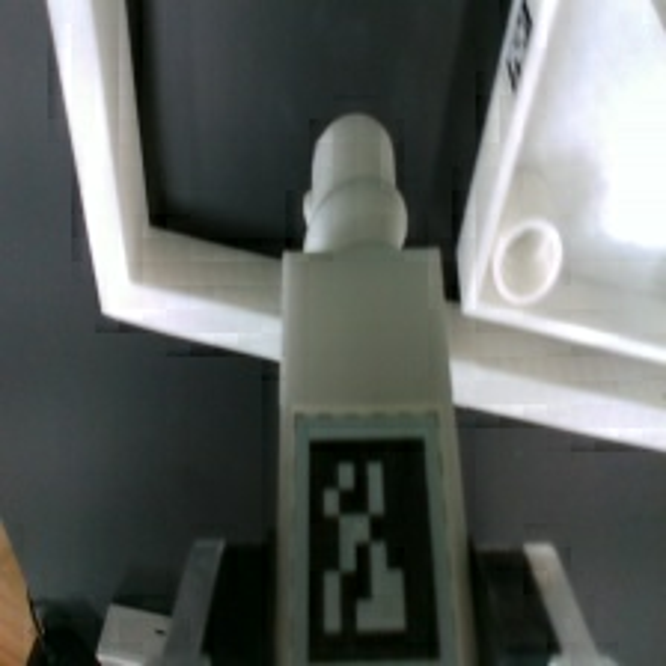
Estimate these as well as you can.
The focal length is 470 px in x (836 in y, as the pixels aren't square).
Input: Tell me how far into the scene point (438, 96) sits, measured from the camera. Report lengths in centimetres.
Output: 23.8
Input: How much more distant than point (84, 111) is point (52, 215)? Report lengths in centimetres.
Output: 6.6
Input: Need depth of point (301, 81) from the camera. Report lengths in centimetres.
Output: 24.2
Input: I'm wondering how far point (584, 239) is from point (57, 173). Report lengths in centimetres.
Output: 30.4
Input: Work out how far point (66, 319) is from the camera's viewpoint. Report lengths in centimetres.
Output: 33.0
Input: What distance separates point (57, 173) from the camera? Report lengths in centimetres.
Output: 28.0
